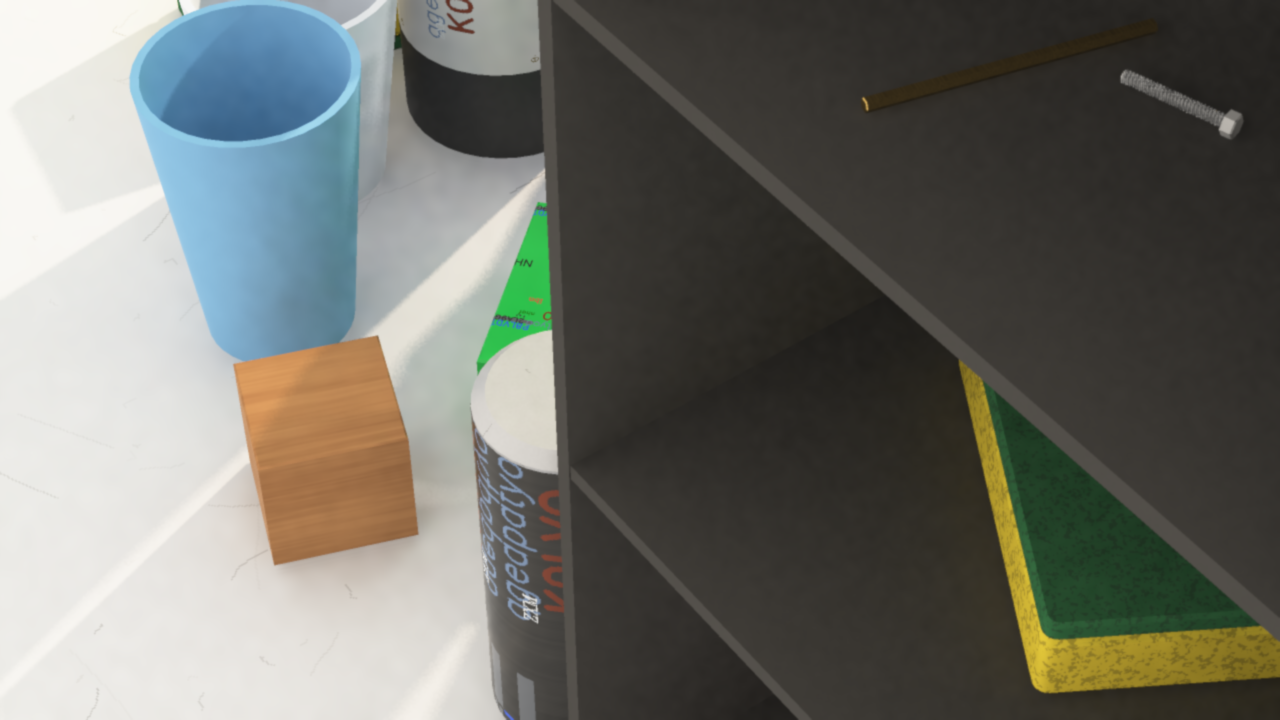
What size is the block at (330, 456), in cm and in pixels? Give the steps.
True size ≈ 6.5 cm
Endpoints: (307, 349), (350, 548)
Size in the image = √((350 - 307)² + (548 - 349)²) = 204 px
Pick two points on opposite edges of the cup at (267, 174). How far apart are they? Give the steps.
True size ≈ 6.3 cm
Endpoints: (165, 195), (358, 157)
Size in the image = √((358 - 165)² + (195 - 157)²) = 197 px
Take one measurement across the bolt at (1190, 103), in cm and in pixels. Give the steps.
True size ≈ 2.6 cm
Endpoints: (1124, 71), (1239, 128)
Size in the image = √((1239 - 1124)² + (128 - 71)²) = 128 px
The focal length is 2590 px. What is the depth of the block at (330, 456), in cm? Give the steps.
Depth = focal length · true size / size in the image = 2590 · 6.5 / 204 = 82.5 cm
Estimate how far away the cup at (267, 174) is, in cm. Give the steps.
Depth = focal length · true size / size in the image = 2590 · 6.3 / 197 = 82.8 cm
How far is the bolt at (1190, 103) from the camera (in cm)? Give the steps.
Depth = focal length · true size / size in the image = 2590 · 2.6 / 128 = 52.6 cm
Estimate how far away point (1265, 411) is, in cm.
45.3
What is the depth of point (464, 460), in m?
0.859
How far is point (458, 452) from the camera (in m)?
0.861
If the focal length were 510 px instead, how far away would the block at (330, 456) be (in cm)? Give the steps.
Depth = focal length · true size / size in the image = 510 · 6.5 / 204 = 16.2 cm
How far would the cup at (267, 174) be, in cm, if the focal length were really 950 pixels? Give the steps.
Depth = focal length · true size / size in the image = 950 · 6.3 / 197 = 30.4 cm
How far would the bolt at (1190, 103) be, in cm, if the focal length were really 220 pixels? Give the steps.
Depth = focal length · true size / size in the image = 220 · 2.6 / 128 = 4.5 cm
